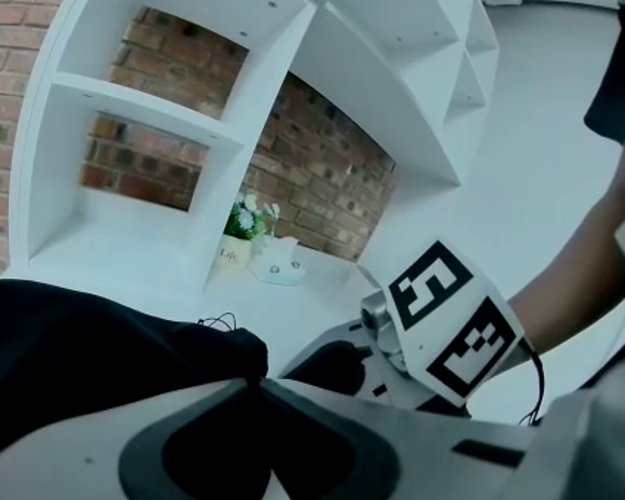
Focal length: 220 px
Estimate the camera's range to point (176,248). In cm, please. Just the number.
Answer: 41.4
